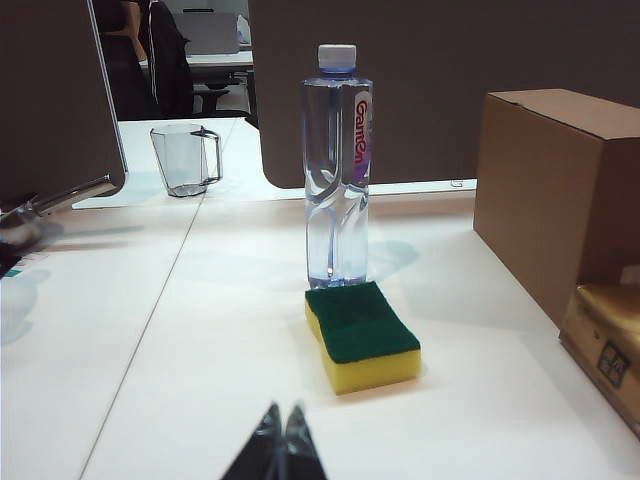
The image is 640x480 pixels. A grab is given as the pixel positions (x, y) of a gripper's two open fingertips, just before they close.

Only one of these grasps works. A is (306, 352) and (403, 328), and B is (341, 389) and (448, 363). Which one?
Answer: A

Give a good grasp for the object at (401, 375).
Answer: [[315, 369], [426, 367]]

